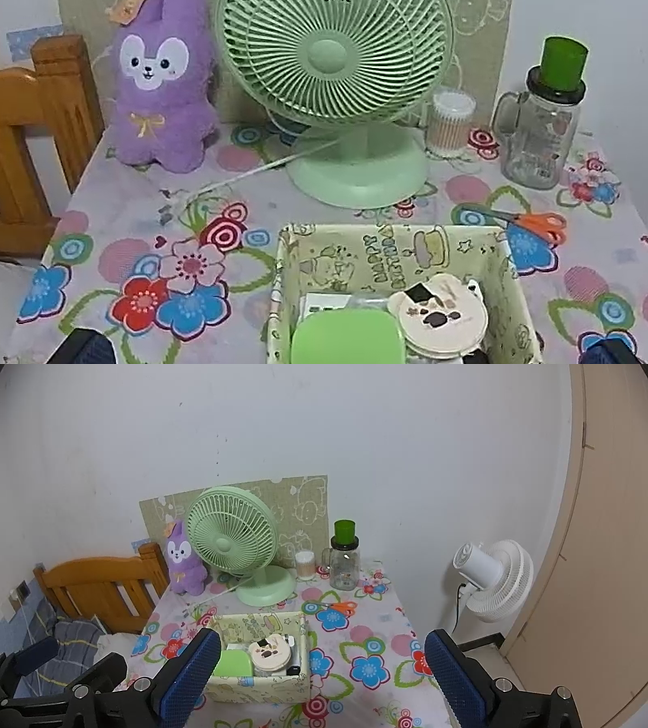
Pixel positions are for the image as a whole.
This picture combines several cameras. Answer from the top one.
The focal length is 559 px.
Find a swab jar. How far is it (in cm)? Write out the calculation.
Pixel: (452, 121)
Edges: (445, 155), (454, 90)
Size in the image = √((454 − 445)² + (155 − 90)²) = 66 px
True size ≈ 8.6 cm
Depth = focal length × true size / size in the image = 559 × 8.6 / 66 = 72.8 cm
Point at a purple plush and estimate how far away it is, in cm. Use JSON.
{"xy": [160, 84], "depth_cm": 63.7}
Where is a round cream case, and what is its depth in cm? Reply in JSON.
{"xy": [442, 312], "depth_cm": 44.3}
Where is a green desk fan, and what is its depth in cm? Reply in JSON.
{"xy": [337, 57], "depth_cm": 48.7}
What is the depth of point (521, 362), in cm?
39.9
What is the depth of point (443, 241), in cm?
49.3
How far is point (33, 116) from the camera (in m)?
0.717
